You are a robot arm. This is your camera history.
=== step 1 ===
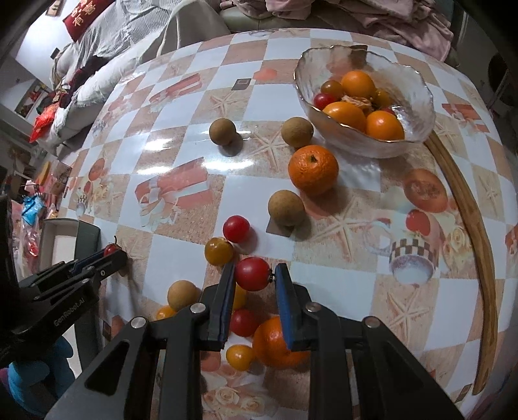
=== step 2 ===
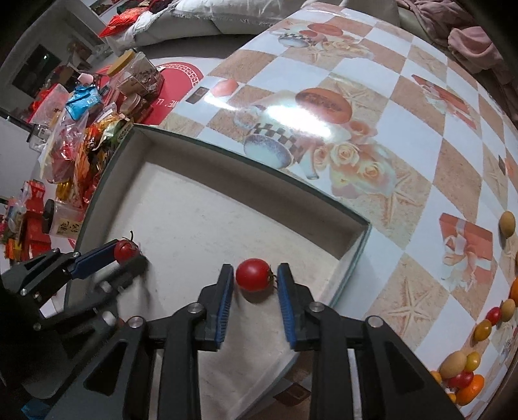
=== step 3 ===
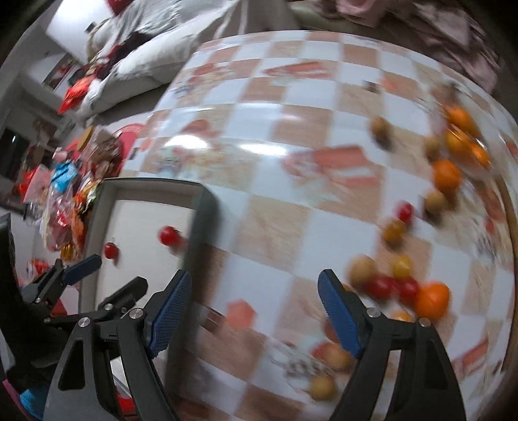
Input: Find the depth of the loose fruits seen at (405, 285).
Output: 0.127m from the camera.
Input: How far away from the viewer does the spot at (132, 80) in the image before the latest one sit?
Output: It's 0.393m away.
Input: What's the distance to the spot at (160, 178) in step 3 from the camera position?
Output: Estimated at 0.205m.
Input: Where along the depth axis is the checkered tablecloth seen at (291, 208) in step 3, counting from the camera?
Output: I'd say 0.188m.
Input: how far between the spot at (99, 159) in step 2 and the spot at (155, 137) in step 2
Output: I'd say 0.425m.
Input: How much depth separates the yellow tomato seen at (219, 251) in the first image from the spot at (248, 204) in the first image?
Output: 0.022m more distance.
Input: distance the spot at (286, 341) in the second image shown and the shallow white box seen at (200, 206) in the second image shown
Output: Best guess: 0.118m.
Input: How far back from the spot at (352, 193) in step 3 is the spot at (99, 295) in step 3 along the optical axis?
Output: Depth difference is 0.069m.
